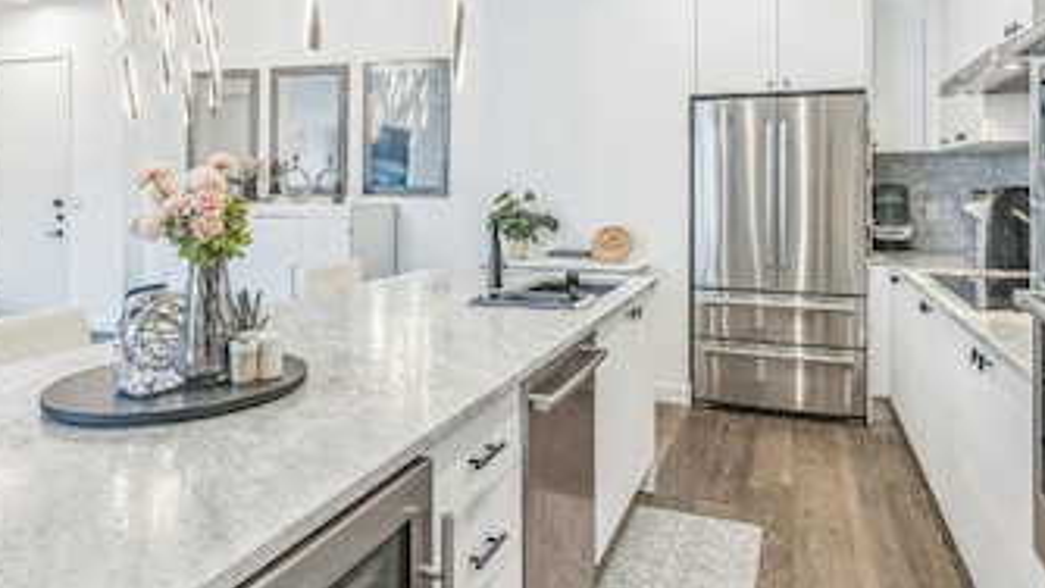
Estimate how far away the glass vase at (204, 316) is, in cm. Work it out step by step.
Endpoints: (207, 263), (207, 382)
Real size: about 23.8 cm
Size in pixels = 382 - 263 = 119 px
Focal length: about 770 px
Distance = focal length * real size / size in pixels = 770 * 23.8 / 119 = 154.0 cm
